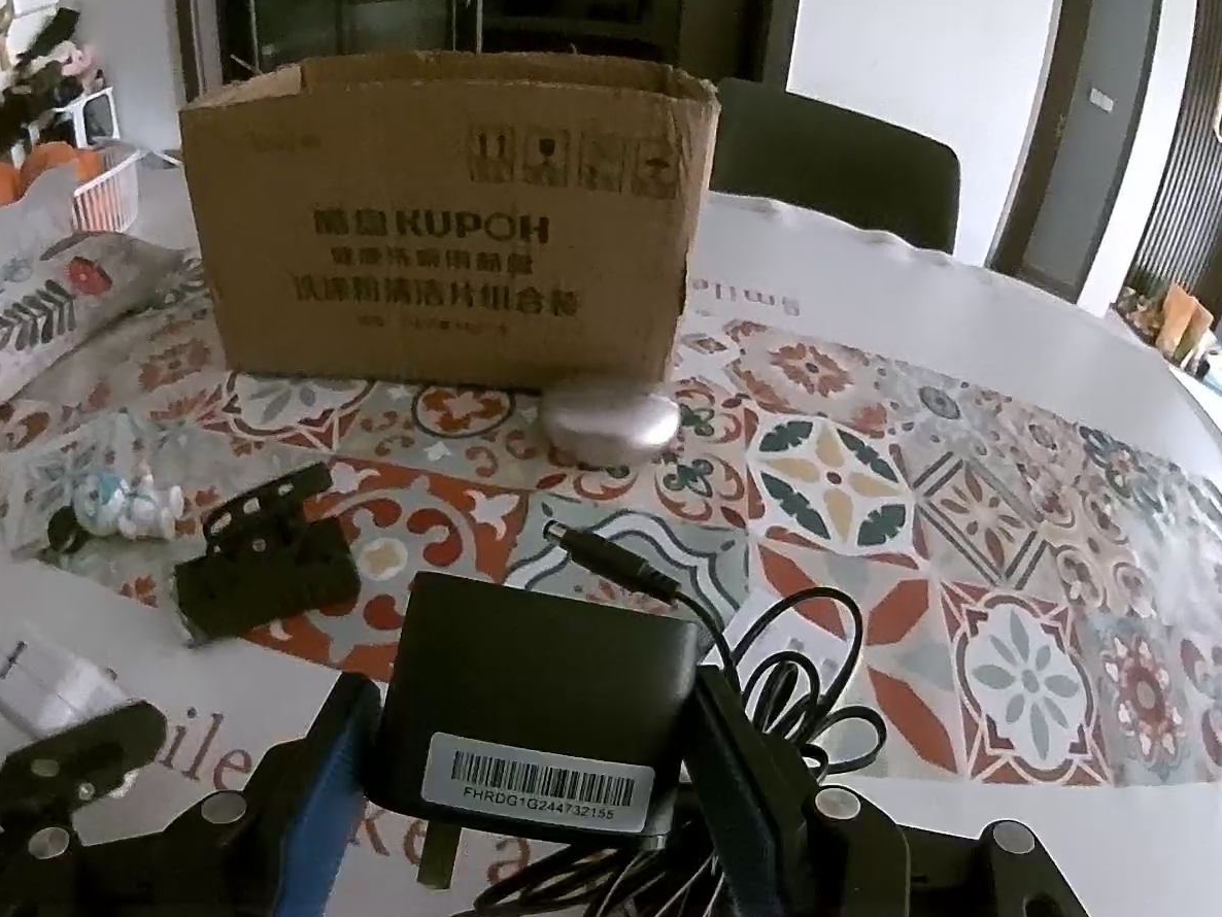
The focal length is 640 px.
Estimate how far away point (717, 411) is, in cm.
30.8
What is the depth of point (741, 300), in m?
0.399
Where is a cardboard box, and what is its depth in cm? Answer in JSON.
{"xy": [468, 219], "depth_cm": 24.5}
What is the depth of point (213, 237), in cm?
26.0
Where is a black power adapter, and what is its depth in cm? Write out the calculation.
Location: (531, 712)
Edge pixels: (388, 688), (679, 743)
Apparent size = sqrt((679 - 388)^2 + (743 - 688)^2) = 296 px
Physical size: about 4.9 cm
Distance from the camera = focal length * physical size / apparent size = 640 * 4.9 / 296 = 10.6 cm
